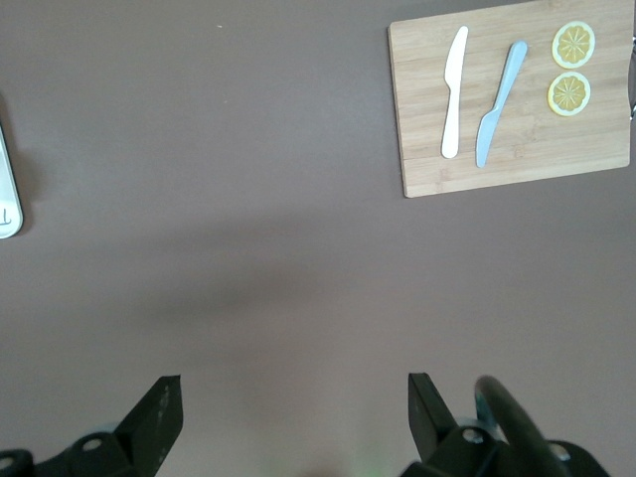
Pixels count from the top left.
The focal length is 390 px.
Estimate how far from the lens the point at (x=189, y=99) is. (Unit: cm)
Answer: 53.9 centimeters
Estimate the distance between the camera and the point at (x=147, y=303). (Unit: cm)
Answer: 59.2 centimeters
Please tell me the depth of the point at (x=290, y=36) as seen from the camera. (Unit: cm)
Answer: 52.7 centimeters
How far do you reckon the point at (x=78, y=199) is from the board at (x=510, y=99), in cm?
Answer: 63.9 centimeters
Find which of the point at (x=215, y=101) and the point at (x=300, y=430) lies farther from the camera.
Answer: the point at (x=300, y=430)
More than 29 centimeters between the camera and the board at (x=510, y=99)? Return a boolean.
Answer: true
Are the camera and the point at (x=566, y=55) more than 26 centimeters apart? Return a boolean.
Answer: true
please estimate depth for the point at (x=78, y=199)
(Unit: cm)
Answer: 56.2 centimeters
